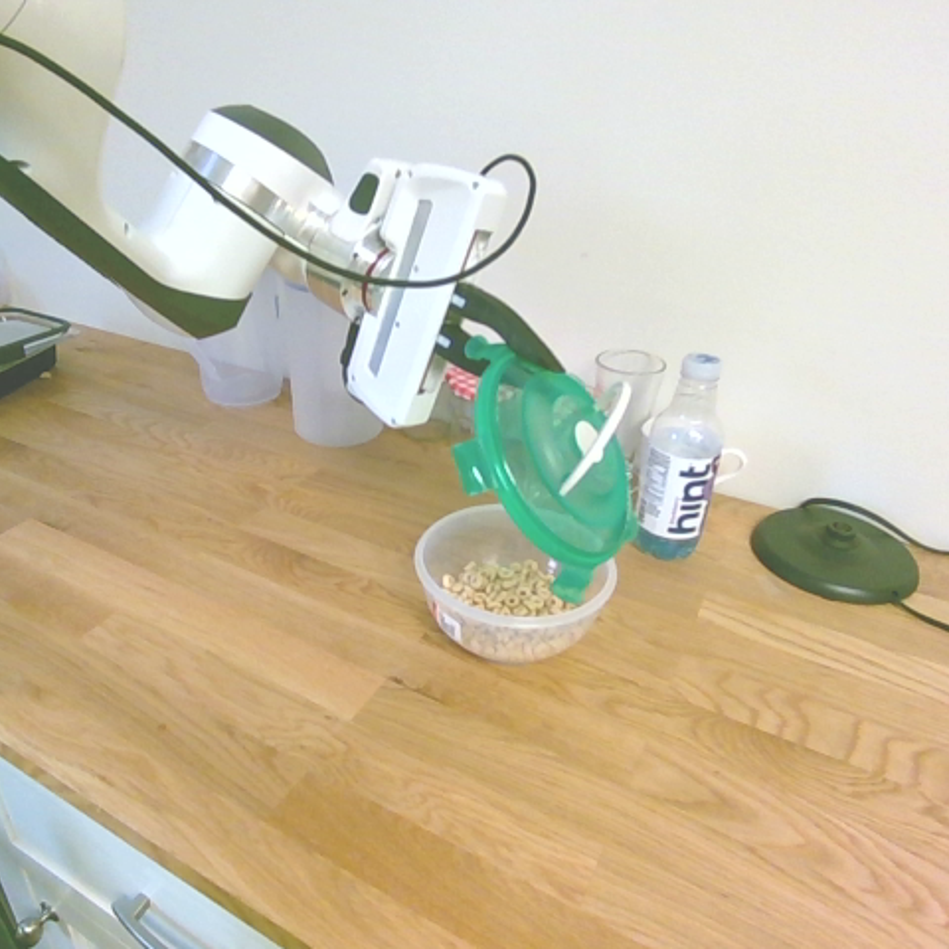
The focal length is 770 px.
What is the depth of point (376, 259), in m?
0.592
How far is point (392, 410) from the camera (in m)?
0.617
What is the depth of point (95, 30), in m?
0.379
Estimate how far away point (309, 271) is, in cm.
62.2
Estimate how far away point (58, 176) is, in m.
0.427
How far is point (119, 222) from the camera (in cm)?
49.1
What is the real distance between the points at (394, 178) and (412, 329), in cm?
11.0
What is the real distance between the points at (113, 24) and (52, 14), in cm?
4.1
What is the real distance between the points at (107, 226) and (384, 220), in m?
0.200
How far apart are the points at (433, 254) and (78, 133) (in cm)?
25.0
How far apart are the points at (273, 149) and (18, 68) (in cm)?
21.7
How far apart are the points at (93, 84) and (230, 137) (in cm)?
16.3
